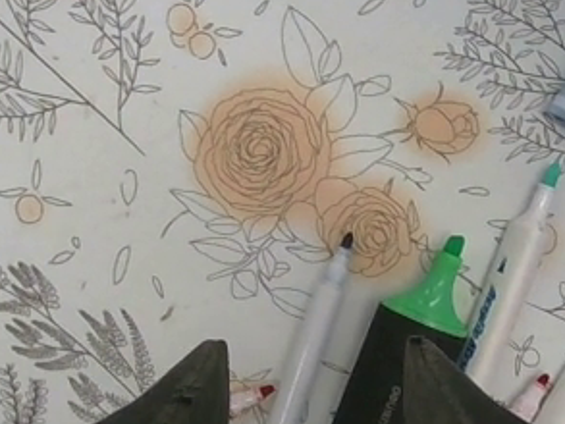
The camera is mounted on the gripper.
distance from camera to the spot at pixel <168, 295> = 240mm.
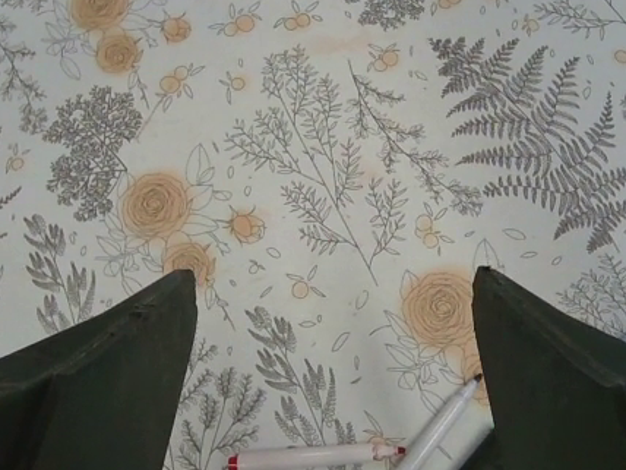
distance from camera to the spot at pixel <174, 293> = 132mm.
